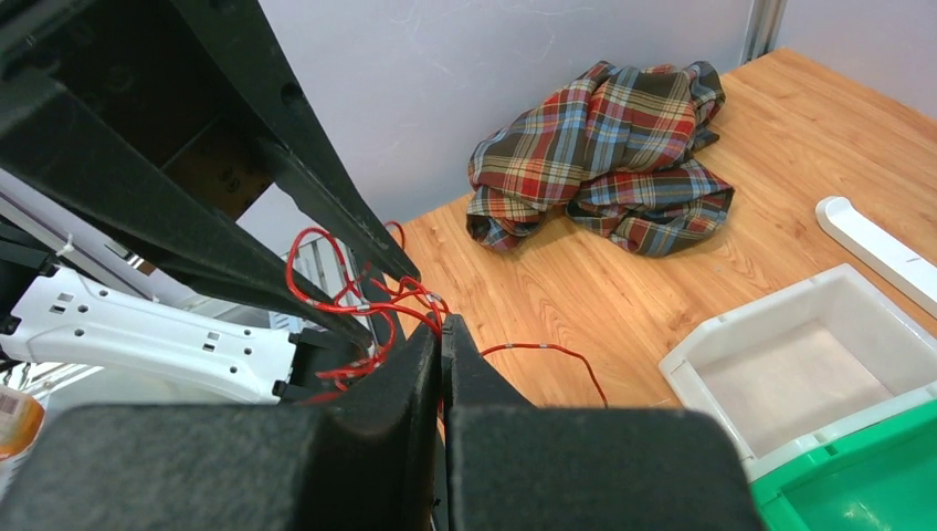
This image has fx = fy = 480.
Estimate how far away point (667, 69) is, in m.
0.611
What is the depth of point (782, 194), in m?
0.570
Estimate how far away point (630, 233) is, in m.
0.561
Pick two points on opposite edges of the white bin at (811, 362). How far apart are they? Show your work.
Actual size ≈ 12.4 cm
Edges: (771, 294), (836, 438)
Size in pixels = √((836 − 771)² + (438 − 294)²) = 158 px
